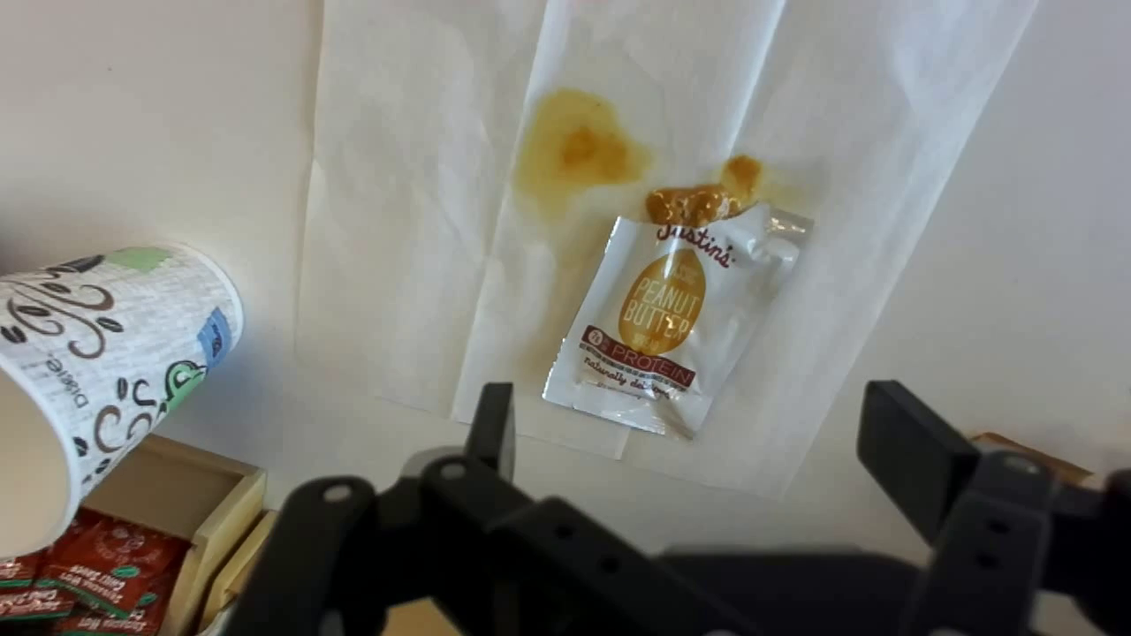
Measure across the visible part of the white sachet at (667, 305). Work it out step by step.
Real span ≈ 7.3 cm
Edge pixels: (596, 274), (750, 342)
Span in pixels = sqrt((750 - 596)^2 + (342 - 274)^2) = 168 px
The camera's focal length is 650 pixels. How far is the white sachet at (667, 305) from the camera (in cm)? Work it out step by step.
Depth = focal length * real span / span in pixels = 650 * 7.3 / 168 = 28.2 cm
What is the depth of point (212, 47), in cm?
25.9
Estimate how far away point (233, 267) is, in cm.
29.8
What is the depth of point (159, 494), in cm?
31.3
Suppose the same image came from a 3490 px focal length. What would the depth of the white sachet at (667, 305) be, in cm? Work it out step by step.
Depth = focal length * real span / span in pixels = 3490 * 7.3 / 168 = 151.6 cm
